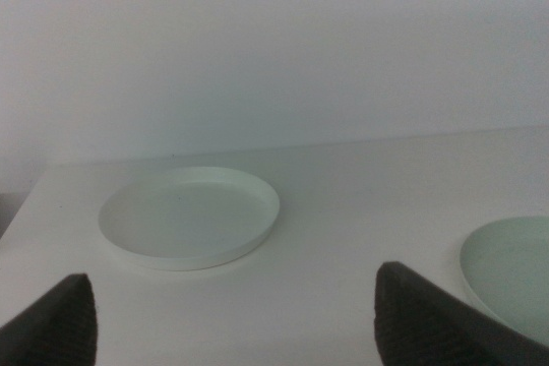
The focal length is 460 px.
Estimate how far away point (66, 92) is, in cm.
59.3
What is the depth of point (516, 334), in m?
0.080
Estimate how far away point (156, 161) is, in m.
0.636
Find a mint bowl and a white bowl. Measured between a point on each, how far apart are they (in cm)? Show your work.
Mint bowl: pixel (514, 269), depth: about 37.9 cm
White bowl: pixel (189, 217), depth: about 48.7 cm
Offset across the image: about 27.9 cm
Depth offset = 48.7 - 37.9 = 10.8 cm
Distance = sqrt(offset across the image^2 + depth offset^2) = sqrt(27.9^2 + 10.8^2) = 29.9 cm
